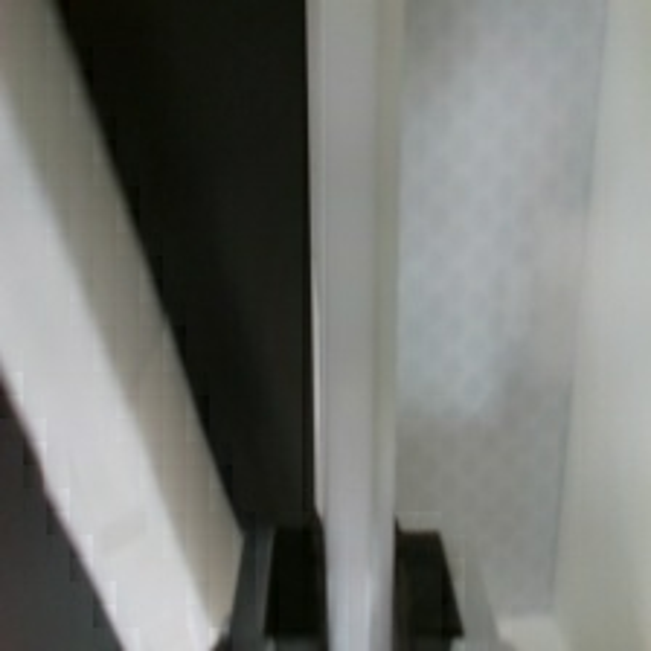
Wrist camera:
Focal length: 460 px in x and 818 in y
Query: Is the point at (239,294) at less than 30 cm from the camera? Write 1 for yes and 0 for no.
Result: 1
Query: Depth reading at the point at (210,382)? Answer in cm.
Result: 12.8 cm
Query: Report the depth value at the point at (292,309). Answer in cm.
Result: 12.5 cm
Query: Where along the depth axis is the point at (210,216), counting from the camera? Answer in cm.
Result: 11.8 cm
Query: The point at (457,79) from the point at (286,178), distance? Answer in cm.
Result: 4.4 cm
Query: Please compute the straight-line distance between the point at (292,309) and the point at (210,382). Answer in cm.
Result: 2.6 cm
